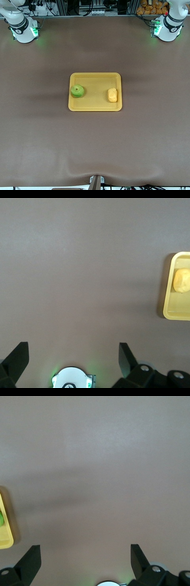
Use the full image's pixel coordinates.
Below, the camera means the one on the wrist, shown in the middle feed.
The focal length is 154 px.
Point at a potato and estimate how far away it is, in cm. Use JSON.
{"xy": [183, 280], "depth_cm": 54.3}
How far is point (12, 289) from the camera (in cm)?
63.8
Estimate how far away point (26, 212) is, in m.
0.56
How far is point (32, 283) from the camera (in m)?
0.63
